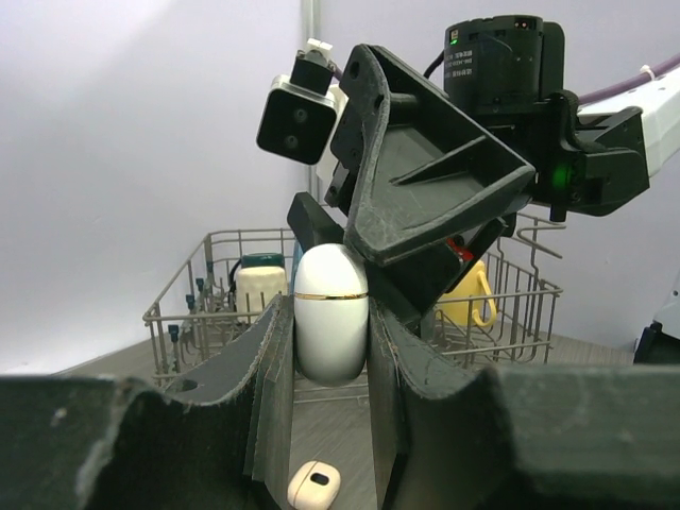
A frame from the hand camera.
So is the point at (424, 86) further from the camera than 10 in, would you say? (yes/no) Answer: No
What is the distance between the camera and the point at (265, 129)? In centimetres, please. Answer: 24.9 cm
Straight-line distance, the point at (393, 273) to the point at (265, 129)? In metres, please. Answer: 0.117 m
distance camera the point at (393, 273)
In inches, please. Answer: 8.4 in
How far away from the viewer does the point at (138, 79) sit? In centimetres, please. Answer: 68.5 cm
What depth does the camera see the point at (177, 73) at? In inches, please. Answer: 29.0 in
